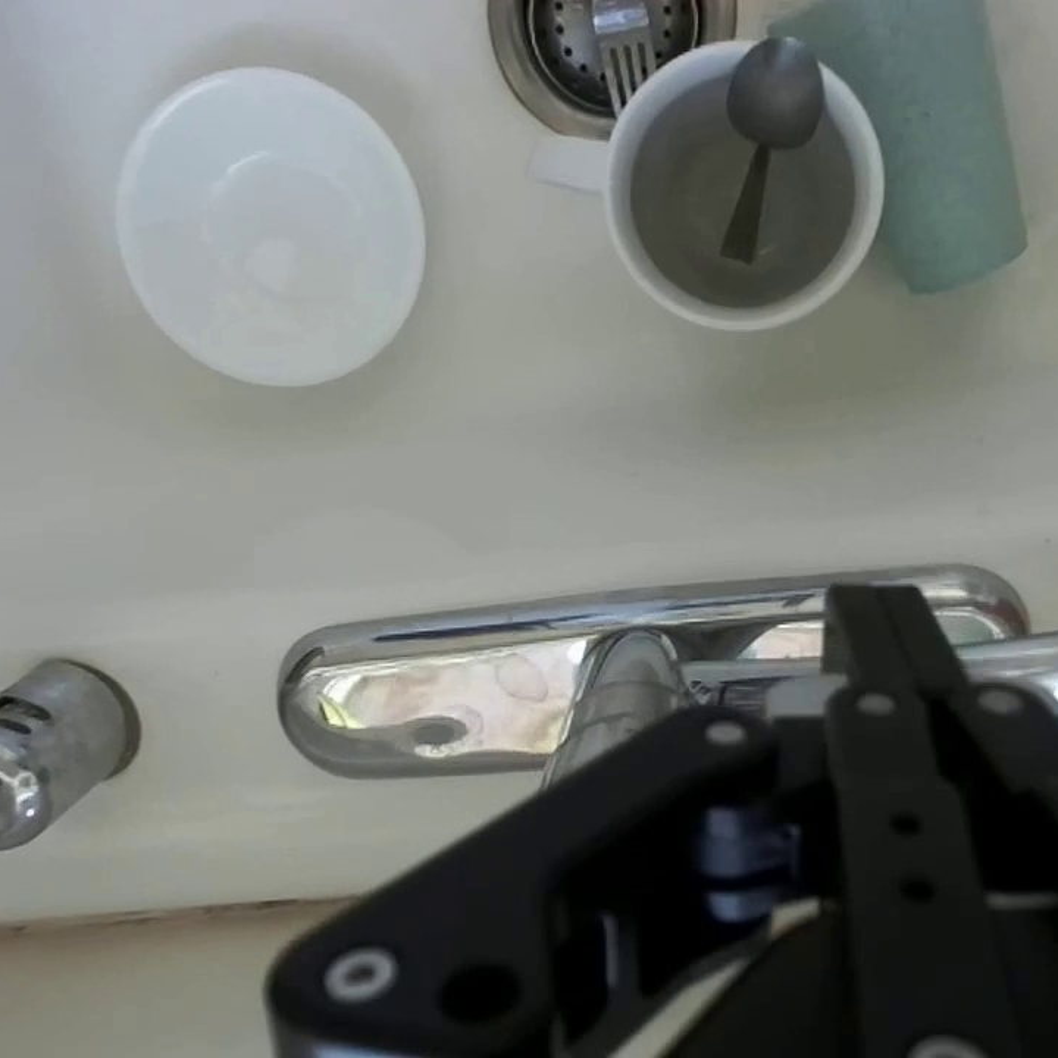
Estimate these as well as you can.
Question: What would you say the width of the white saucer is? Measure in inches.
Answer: 5.4 inches

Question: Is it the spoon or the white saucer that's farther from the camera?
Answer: the white saucer

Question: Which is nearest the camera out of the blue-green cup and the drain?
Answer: the blue-green cup

